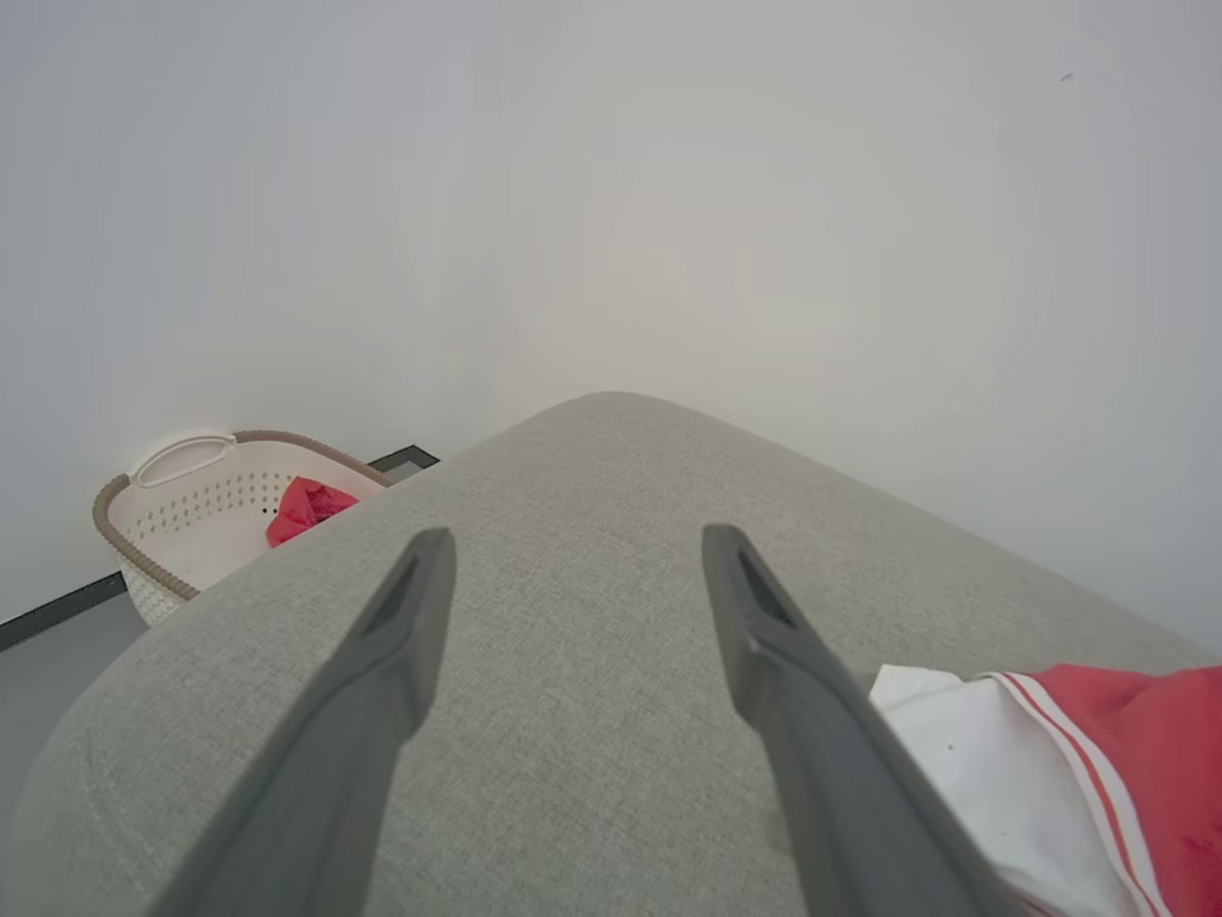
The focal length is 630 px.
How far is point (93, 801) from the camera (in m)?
0.22
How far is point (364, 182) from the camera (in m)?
0.69
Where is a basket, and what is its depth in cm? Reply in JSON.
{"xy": [180, 517], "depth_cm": 64.4}
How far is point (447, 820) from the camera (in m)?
0.22
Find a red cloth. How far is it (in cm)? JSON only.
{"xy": [311, 501], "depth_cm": 68.6}
